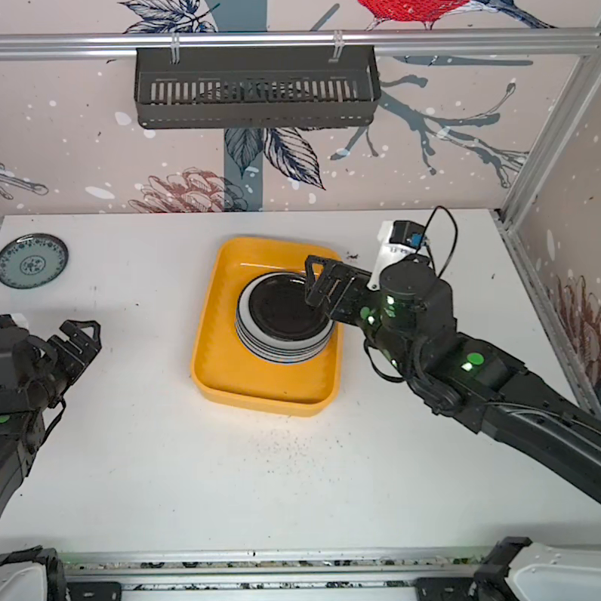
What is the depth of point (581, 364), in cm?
103.2
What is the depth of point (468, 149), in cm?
114.8
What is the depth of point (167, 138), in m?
1.133
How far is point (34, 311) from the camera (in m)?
1.103
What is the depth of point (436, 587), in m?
0.754
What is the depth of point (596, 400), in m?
0.992
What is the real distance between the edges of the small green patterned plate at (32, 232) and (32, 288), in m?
0.137
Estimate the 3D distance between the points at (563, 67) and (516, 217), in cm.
35.0
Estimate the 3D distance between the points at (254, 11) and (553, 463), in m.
0.792
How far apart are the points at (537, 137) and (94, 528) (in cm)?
109.2
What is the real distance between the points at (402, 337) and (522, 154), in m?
0.789
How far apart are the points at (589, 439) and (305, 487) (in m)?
0.469
